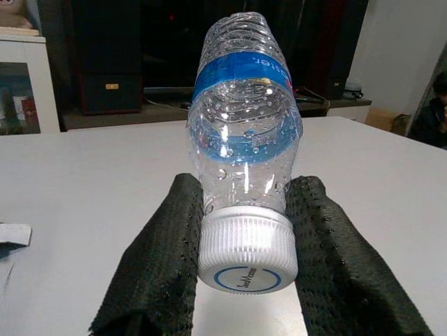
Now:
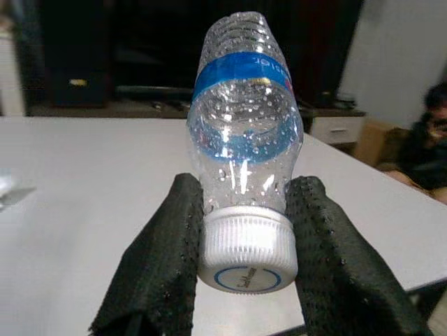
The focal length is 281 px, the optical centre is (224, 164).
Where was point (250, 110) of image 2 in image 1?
moved
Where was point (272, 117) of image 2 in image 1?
moved
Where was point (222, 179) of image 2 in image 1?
moved
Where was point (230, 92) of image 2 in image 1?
moved
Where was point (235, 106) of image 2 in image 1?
moved
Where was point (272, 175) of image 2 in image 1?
moved
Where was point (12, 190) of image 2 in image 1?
hidden
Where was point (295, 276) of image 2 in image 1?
on the gripper
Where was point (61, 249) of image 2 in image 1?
hidden
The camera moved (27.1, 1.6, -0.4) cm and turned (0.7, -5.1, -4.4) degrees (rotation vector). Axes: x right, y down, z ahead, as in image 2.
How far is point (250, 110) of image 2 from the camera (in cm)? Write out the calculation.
Same point in image 1: it moved, so can't triangulate
Depth ≈ 11.2 cm
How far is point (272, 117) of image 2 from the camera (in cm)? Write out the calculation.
Same point in image 1: it moved, so can't triangulate
Depth ≈ 11.2 cm
